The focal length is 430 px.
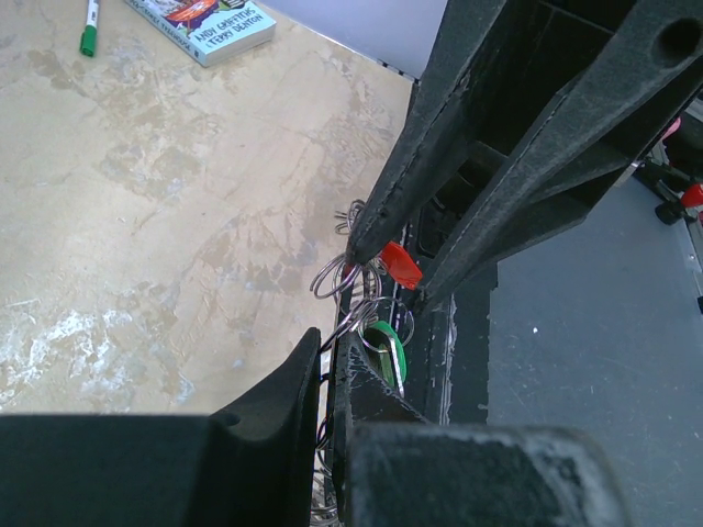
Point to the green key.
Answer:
[385, 349]

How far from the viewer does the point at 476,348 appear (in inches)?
18.27

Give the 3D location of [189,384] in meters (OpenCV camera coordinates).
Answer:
(-0.136, 0.095, 0.344)

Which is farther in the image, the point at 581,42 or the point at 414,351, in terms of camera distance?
the point at 414,351

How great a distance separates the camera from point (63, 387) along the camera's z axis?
1.019ft

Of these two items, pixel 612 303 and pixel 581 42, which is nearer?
pixel 581 42

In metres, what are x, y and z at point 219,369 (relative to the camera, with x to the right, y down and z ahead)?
(-0.116, 0.086, 0.359)

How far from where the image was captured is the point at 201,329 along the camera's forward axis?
36.9 centimetres

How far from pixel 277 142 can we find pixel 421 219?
0.645ft

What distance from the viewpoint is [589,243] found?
2.103 feet

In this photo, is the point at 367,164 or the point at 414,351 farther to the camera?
the point at 367,164

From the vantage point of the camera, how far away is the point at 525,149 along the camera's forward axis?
3.84 inches

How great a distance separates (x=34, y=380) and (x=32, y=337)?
0.033 meters

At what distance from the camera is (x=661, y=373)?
0.563m

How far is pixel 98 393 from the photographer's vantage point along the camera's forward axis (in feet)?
1.040

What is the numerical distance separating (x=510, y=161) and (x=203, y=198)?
38.6 centimetres

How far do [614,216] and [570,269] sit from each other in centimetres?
19.4

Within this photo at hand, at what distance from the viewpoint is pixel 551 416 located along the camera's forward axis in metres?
0.460
